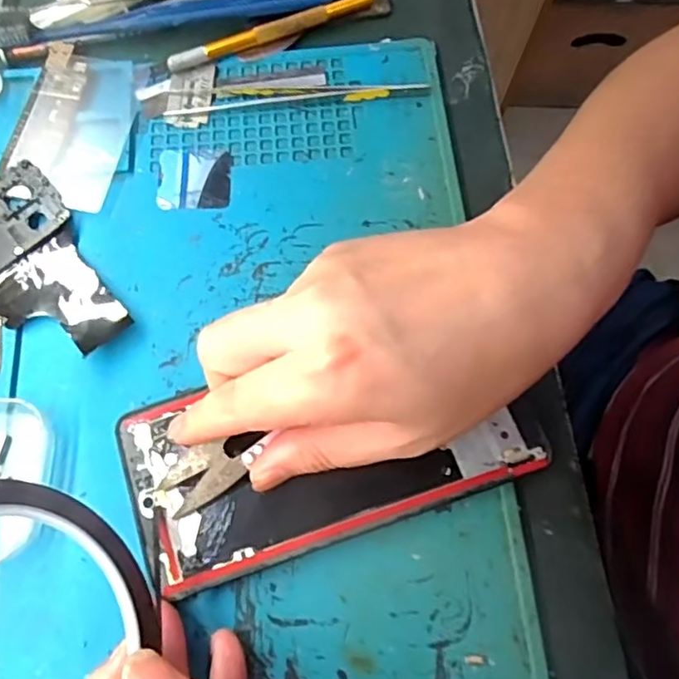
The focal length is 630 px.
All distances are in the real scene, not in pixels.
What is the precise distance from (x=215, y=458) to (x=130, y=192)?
0.464 ft

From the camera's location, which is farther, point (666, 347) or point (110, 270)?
point (666, 347)

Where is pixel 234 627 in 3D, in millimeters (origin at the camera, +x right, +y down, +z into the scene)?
(-40, 109, 240)

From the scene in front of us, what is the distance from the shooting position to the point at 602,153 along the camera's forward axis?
25.3 cm

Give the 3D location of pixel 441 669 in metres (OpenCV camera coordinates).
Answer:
(0.036, 0.120, 0.240)

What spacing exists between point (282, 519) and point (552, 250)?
0.141m

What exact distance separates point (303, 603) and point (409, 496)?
5.7 cm

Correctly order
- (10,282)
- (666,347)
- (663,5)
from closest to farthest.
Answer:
(10,282)
(666,347)
(663,5)

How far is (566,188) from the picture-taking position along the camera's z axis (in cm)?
24.0

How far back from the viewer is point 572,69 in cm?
114.1

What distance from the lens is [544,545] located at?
0.845 feet

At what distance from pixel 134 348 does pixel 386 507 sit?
127mm

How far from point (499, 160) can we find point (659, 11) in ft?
3.045

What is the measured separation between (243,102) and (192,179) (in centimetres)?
5.1

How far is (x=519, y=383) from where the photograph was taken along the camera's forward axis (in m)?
0.213

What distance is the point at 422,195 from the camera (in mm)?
301

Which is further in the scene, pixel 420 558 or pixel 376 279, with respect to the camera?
pixel 420 558

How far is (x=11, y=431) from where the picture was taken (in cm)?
25.5

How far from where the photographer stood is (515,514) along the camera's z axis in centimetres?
25.7

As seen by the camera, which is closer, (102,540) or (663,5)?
(102,540)

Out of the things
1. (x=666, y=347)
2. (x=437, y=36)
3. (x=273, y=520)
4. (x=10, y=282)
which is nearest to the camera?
(x=273, y=520)

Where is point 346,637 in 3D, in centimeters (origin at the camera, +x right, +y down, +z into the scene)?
(0.2, 11.1, 24.2)

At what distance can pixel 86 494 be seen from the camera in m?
0.253
